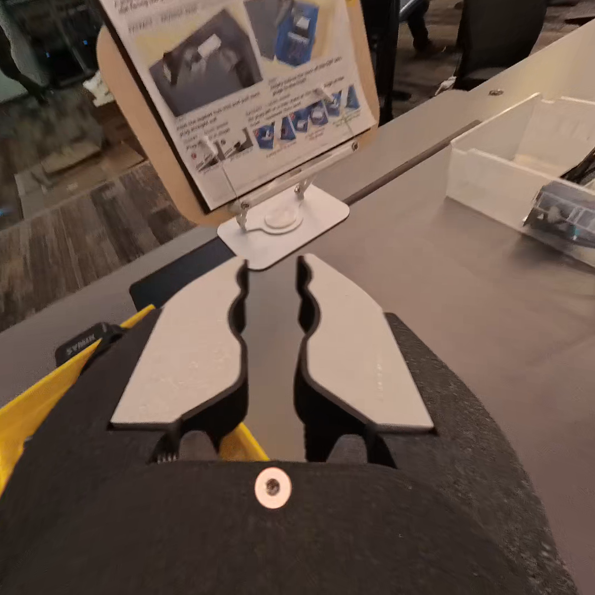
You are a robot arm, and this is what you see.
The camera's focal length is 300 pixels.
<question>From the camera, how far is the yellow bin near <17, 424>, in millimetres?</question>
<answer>~306mm.</answer>
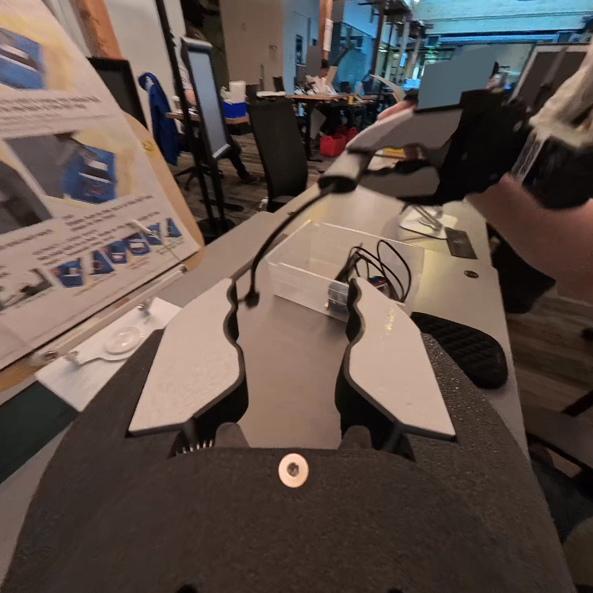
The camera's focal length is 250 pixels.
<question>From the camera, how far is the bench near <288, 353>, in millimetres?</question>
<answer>~450mm.</answer>
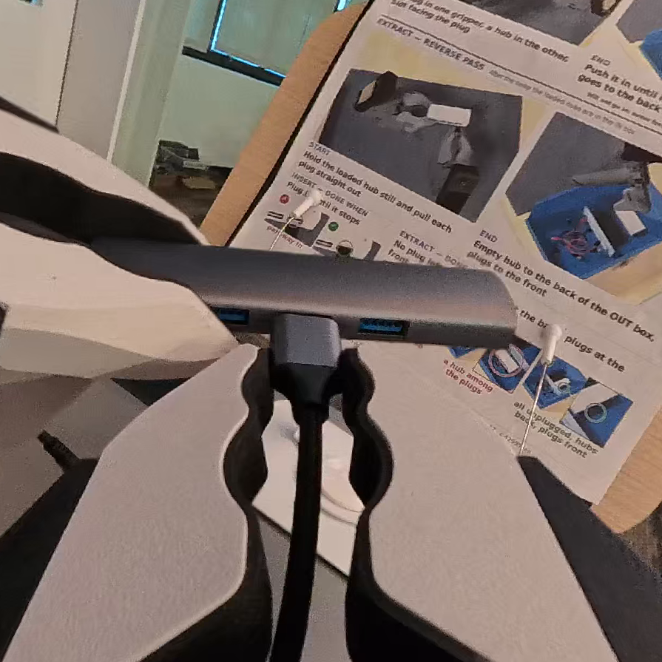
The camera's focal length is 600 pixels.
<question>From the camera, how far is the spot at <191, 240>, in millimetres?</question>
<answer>~163mm.</answer>
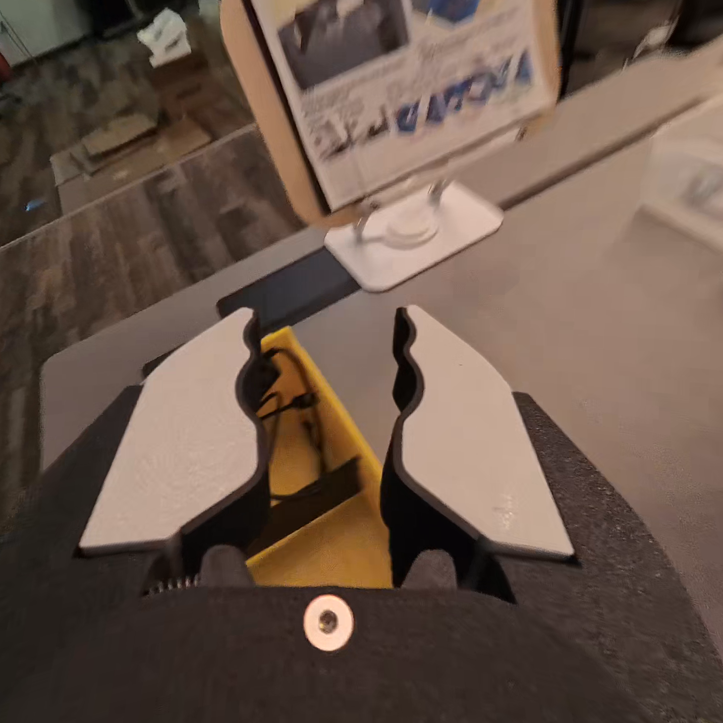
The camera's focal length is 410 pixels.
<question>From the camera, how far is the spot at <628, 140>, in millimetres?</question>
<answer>~639mm.</answer>
